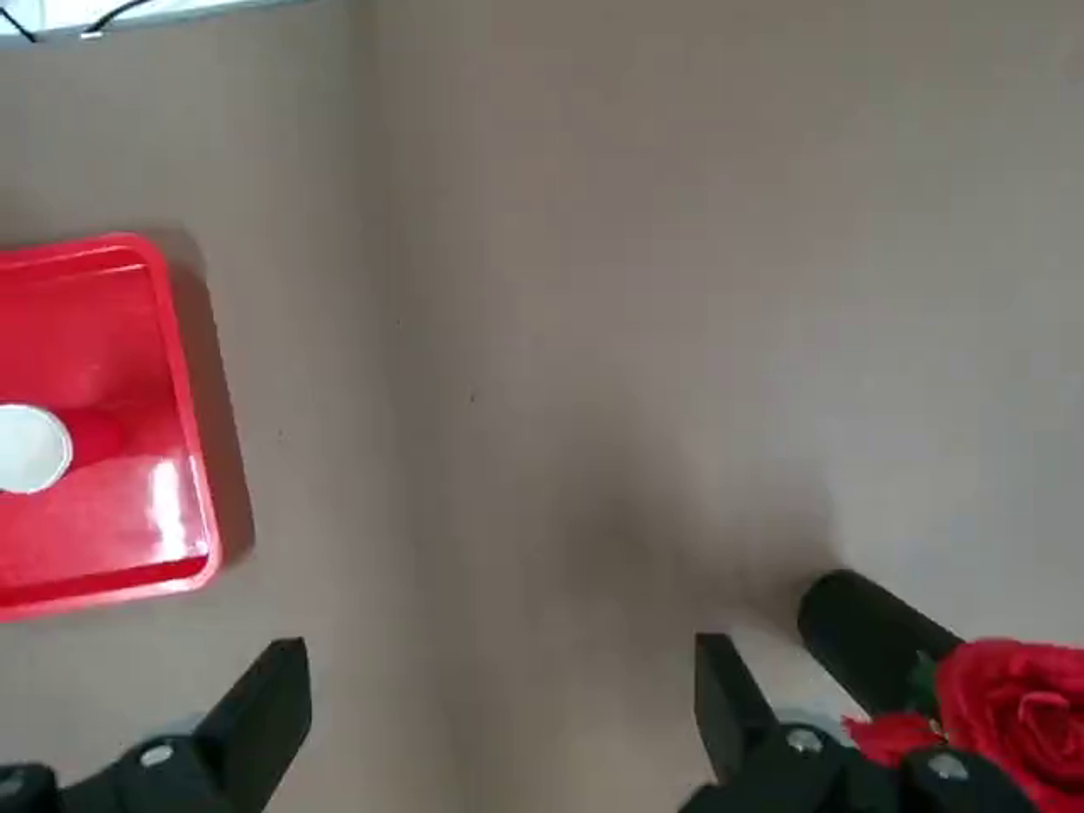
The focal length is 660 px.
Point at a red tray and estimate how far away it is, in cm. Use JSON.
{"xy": [126, 529], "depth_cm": 63.4}
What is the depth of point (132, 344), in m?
0.62
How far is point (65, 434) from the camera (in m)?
0.50
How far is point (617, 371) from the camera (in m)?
0.63
